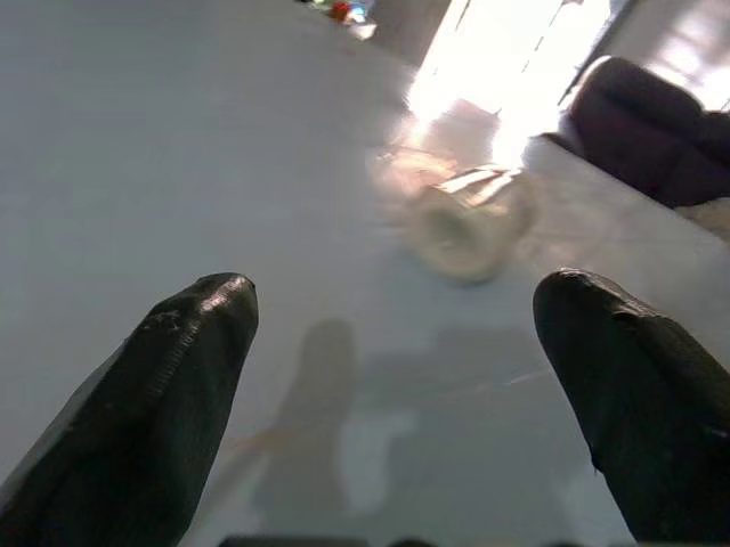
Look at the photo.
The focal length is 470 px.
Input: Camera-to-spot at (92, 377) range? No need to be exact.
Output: approximately 6 centimeters
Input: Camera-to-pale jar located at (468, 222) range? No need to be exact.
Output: approximately 25 centimeters
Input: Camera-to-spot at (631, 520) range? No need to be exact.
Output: approximately 7 centimeters
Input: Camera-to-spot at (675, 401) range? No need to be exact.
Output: approximately 6 centimeters
